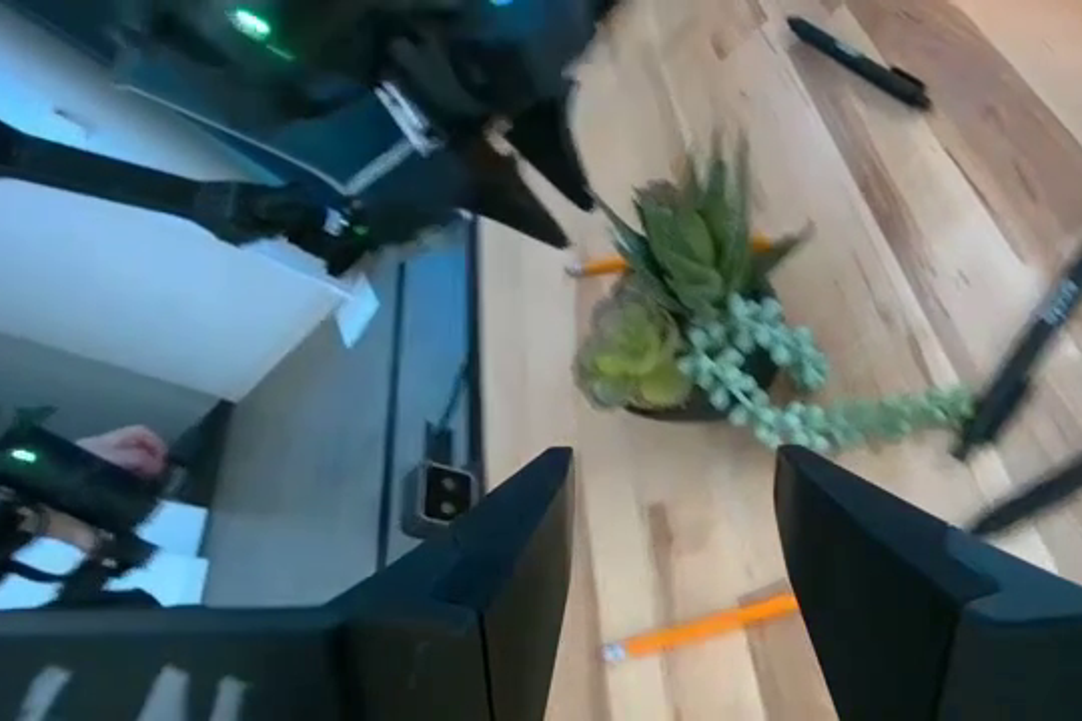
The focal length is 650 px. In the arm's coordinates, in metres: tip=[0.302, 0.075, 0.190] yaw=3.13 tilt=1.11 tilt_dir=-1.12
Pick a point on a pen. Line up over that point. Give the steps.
Pen: pixel (998, 401)
Spot straight below the gripper: (1018, 631)
Offset right in the image ≈ 0.020 m (measured in the arm's xy plane; from this camera angle, the point appears left of the landing spot)
Offset up in the image ≈ 0.083 m
Image right, in the arm's axes = (cos(yaw), sin(yaw)) = (cos(3.13), sin(3.13)) = (-1.000, 0.012)
Image up, in the arm's axes = (-sin(yaw), cos(yaw)) = (-0.012, -1.000)
Move = offset right * image right + offset up * image up = 0.020 * (-1.000, 0.012) + 0.083 * (-0.012, -1.000) = (-0.021, -0.083) m
Target = tip + move = (0.302, 0.075) + (-0.021, -0.083) = (0.281, -0.008) m
Length of the move = sqrt((-0.021)^2 + (-0.083)^2) = 0.086 m
Lined up before moving (within 0.02 m)? 0.086 >= 0.02, so no
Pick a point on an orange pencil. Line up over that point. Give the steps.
Orange pencil: pixel (646, 643)
Spot straight below the gripper: (1018, 631)
Offset right in the image ≈ -0.171 m
Offset up in the image ≈ 0.014 m
Image right, in the arm's axes = (cos(yaw), sin(yaw)) = (cos(3.13), sin(3.13)) = (-1.000, 0.012)
Image up, in the arm's axes = (-sin(yaw), cos(yaw)) = (-0.012, -1.000)
Move = offset right * image right + offset up * image up = -0.171 * (-1.000, 0.012) + 0.014 * (-0.012, -1.000) = (0.171, -0.016) m
Target = tip + move = (0.302, 0.075) + (0.171, -0.016) = (0.473, 0.059) m
Length of the move = sqrt(0.171^2 + (-0.016)^2) = 0.172 m
Lined up before moving (within 0.02 m)? 0.172 >= 0.02, so no
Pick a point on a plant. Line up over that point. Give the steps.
Plant: pixel (630, 373)
Spot straight below the gripper: (1018, 631)
Offset right in the image ≈ -0.113 m
Offset up in the image ≈ 0.118 m
Image right, in the arm's axes = (cos(yaw), sin(yaw)) = (cos(3.13), sin(3.13)) = (-1.000, 0.012)
Image up, in the arm's axes = (-sin(yaw), cos(yaw)) = (-0.012, -1.000)
Move = offset right * image right + offset up * image up = -0.113 * (-1.000, 0.012) + 0.118 * (-0.012, -1.000) = (0.112, -0.119) m
Target = tip + move = (0.302, 0.075) + (0.112, -0.119) = (0.414, -0.044) m
Length of the move = sqrt(0.112^2 + (-0.119)^2) = 0.163 m
Lined up before moving (within 0.02 m)? 0.163 >= 0.02, so no
